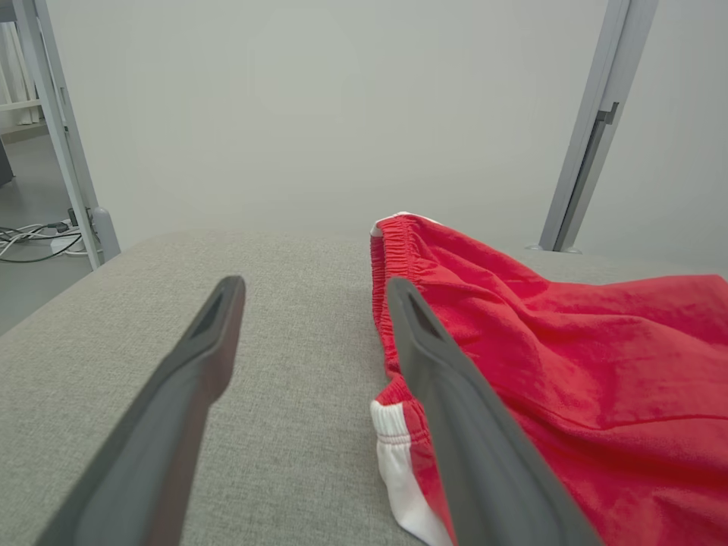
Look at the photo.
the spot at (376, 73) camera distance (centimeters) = 63
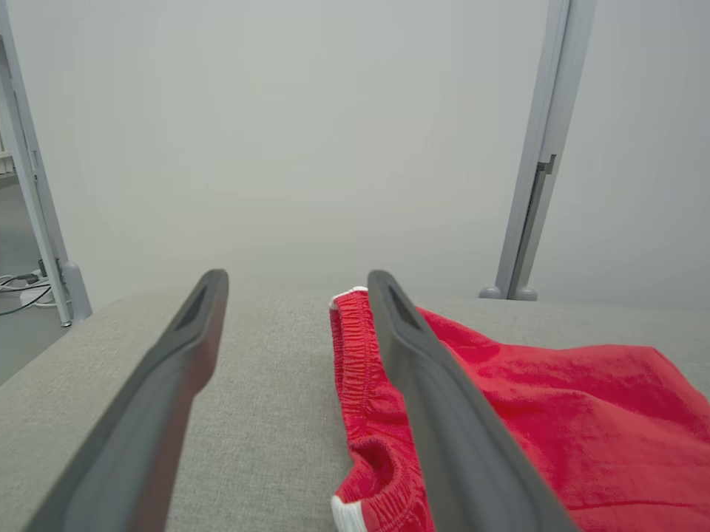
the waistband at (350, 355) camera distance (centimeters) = 25
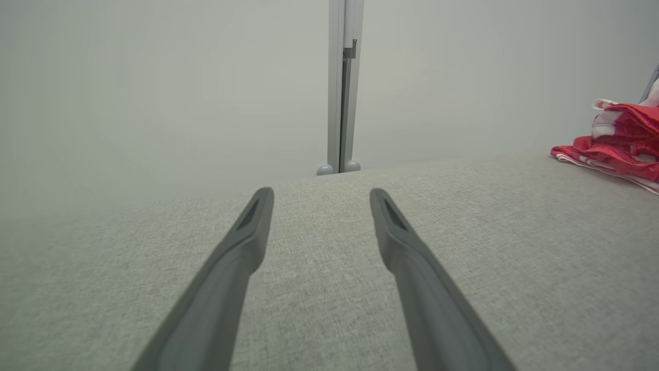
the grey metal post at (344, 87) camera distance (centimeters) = 53
